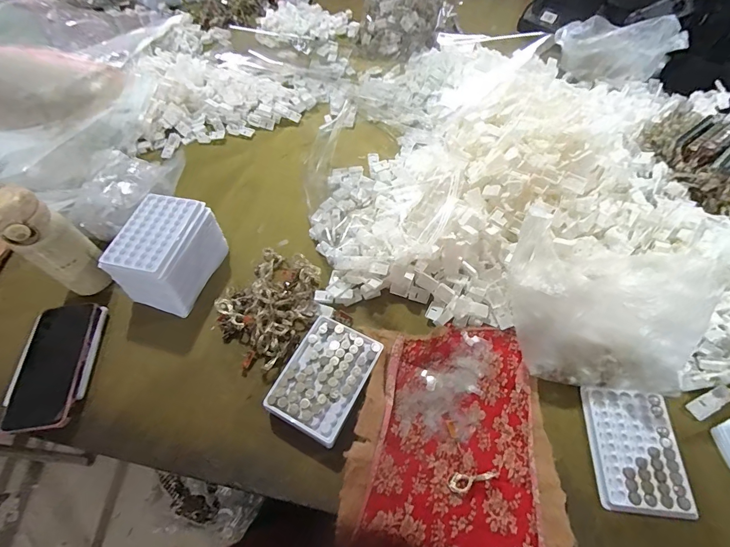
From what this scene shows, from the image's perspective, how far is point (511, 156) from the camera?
53.3 cm

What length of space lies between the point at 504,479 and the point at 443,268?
268 mm

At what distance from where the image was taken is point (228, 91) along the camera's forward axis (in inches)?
30.72

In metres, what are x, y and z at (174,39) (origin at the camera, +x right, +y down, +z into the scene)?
(-0.477, -0.588, 0.949)

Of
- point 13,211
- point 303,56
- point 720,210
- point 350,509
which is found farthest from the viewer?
point 303,56

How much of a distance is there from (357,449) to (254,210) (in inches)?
16.85

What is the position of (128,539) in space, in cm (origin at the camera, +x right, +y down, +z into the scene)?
(-66.8, 75.2, 106.8)

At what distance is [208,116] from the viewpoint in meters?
0.773

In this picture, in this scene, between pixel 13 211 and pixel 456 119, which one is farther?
pixel 456 119

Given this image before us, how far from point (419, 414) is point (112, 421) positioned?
1.278 feet

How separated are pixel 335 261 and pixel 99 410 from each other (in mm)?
364

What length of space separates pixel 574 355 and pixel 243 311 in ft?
1.443

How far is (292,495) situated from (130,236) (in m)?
0.395

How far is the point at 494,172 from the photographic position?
1.822ft

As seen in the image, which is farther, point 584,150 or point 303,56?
point 303,56

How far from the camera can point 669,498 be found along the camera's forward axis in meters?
0.400

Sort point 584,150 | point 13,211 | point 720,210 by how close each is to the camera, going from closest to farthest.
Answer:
point 13,211, point 584,150, point 720,210

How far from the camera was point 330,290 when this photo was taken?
0.542 m

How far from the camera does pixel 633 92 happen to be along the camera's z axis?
0.732 m

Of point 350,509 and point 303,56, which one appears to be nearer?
point 350,509

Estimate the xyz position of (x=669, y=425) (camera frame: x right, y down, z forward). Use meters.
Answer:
(0.352, 0.176, 0.437)

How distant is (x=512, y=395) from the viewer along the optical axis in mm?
461

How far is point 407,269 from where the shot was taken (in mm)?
527
